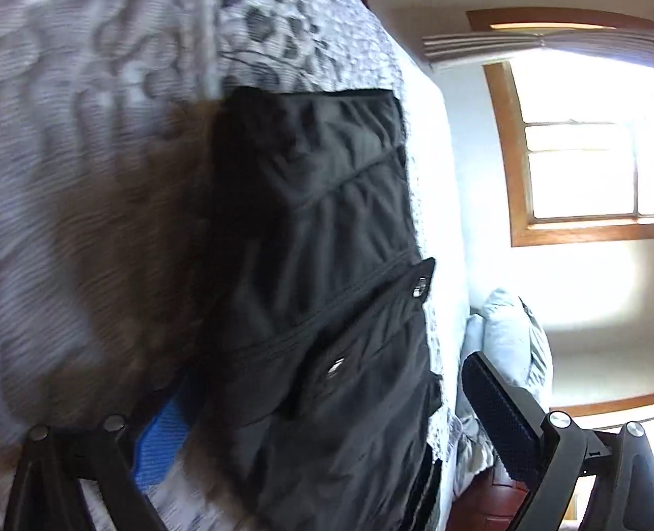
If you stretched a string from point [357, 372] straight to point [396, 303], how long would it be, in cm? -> 3.9 cm
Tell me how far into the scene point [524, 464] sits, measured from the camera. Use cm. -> 6.1 cm
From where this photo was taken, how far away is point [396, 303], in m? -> 0.153 m
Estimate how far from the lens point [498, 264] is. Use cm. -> 214.5 cm
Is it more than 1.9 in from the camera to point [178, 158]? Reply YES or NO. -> YES
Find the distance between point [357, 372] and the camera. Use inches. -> 5.8 in
